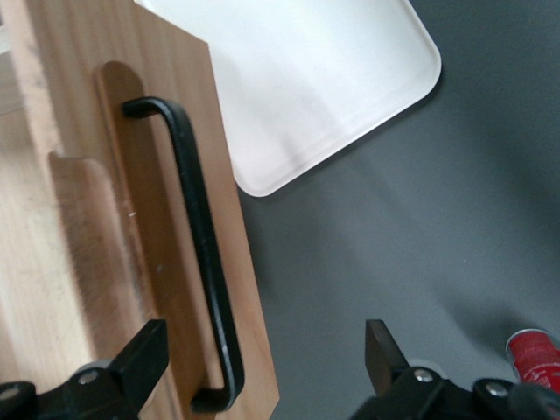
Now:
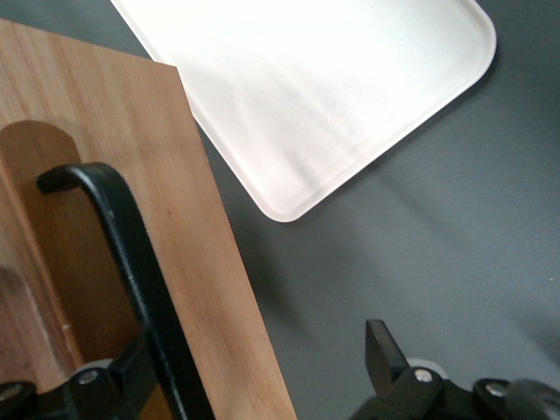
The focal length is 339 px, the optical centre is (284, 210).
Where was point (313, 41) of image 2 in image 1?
[301, 45]
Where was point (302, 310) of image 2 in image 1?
[264, 276]
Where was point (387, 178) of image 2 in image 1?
[348, 167]
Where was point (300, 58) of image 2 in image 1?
[288, 57]
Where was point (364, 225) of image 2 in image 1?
[325, 205]
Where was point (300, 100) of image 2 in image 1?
[284, 92]
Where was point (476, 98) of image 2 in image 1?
[423, 110]
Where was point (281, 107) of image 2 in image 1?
[267, 96]
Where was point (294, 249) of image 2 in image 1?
[263, 222]
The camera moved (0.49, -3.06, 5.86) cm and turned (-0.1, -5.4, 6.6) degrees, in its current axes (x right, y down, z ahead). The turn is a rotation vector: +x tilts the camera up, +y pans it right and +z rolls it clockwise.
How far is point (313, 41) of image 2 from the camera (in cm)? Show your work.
Same point in image 1: (301, 45)
Lens distortion: small
Corrected for the turn = (301, 45) rotated by (0.1, 5.4, -6.6) degrees = (314, 40)
Parallax in x = 314 − 313 = 1 px, too small to triangulate
Depth ≈ 32.9 cm
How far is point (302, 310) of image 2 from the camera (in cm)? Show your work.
Same point in image 1: (264, 276)
Lens distortion: small
Corrected for the turn = (264, 276) rotated by (0.1, 5.4, -6.6) degrees = (304, 275)
Parallax in y = 275 − 310 = -35 px
Pixels from centre = 275 − 210 = 65 px
Depth = (focal length × move down − pixels from centre × move ahead) / parallax = (339 × (-3.06) − 65 × 5.86) / (-35) = (-1037.34 − 380.9) / (-35) = -1418.24 / (-35) = 40.5 cm
